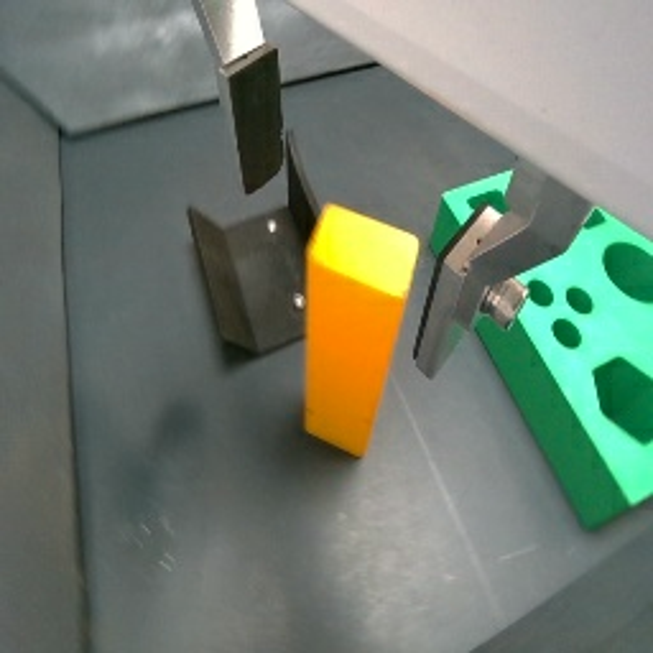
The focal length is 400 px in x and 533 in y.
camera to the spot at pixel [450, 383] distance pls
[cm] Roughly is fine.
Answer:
Around 34 cm.
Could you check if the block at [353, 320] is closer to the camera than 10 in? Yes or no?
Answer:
Yes.
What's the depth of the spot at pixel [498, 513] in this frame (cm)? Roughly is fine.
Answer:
Around 29 cm.
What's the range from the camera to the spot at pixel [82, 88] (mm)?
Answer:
Around 454 mm.
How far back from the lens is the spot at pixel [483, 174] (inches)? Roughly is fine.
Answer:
Around 18 in.
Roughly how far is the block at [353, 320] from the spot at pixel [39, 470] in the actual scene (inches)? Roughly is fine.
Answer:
Around 9 in.
